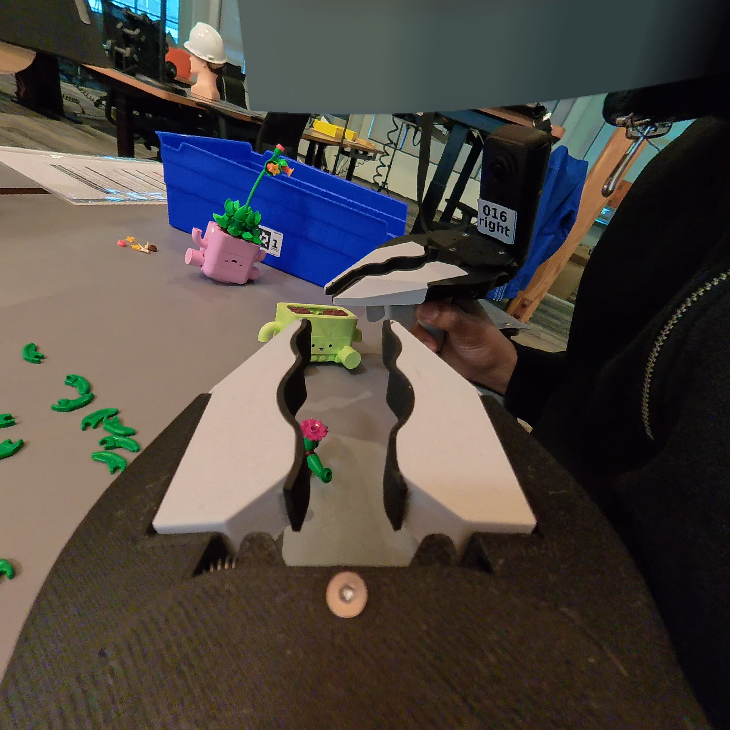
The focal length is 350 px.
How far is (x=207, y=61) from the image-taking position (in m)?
2.18

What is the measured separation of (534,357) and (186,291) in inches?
12.80

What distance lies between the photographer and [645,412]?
19.2 centimetres

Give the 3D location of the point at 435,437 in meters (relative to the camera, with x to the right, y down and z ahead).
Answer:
(0.016, 0.017, 0.082)

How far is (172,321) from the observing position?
0.28 meters

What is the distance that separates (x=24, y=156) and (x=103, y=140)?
152.68 inches

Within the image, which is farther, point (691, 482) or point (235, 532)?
point (691, 482)

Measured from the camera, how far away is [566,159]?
1.65m

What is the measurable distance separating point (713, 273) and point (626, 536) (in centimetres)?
14.0

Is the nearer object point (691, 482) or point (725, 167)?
point (691, 482)

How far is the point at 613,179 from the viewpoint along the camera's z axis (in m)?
2.29

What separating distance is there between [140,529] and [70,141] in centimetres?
422.1

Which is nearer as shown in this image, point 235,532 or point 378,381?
point 235,532

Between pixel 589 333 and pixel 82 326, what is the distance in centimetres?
36.7

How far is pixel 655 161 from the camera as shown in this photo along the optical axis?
0.23 metres

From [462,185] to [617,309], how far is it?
251.9 centimetres

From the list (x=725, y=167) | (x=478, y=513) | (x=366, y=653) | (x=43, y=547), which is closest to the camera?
(x=366, y=653)

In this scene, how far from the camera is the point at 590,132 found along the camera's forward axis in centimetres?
496.1

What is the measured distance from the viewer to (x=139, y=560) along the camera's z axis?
57 millimetres

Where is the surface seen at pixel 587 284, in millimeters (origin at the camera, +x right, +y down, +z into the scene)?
(167, -60, 266)

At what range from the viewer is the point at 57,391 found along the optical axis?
0.633 ft

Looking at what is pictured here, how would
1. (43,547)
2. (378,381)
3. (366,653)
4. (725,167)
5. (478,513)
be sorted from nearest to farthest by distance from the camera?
(366,653) < (478,513) < (43,547) < (725,167) < (378,381)

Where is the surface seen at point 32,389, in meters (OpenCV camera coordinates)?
(-0.187, 0.014, 0.189)
